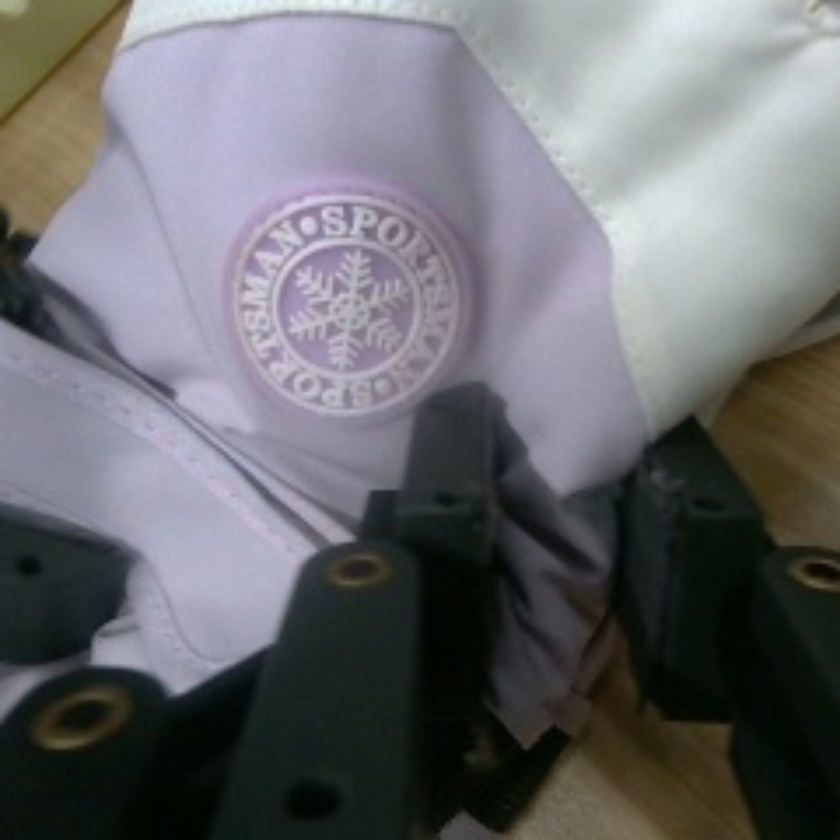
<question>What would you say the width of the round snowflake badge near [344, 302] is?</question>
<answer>2.7 cm</answer>
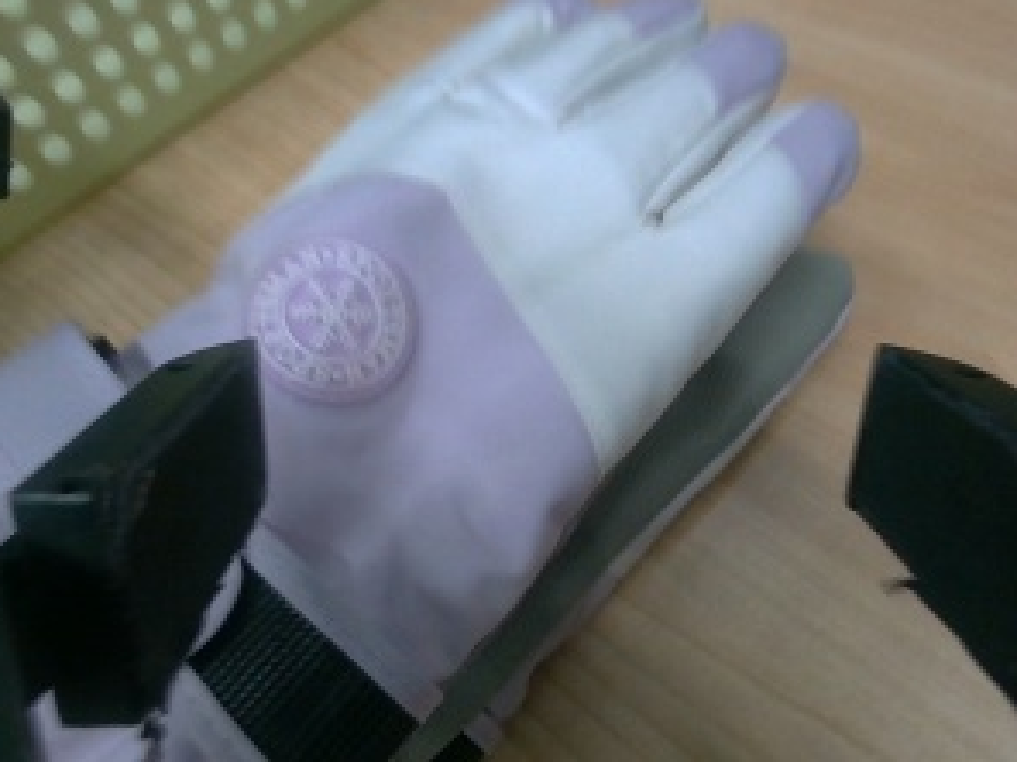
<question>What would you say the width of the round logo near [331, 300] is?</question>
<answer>2.6 cm</answer>
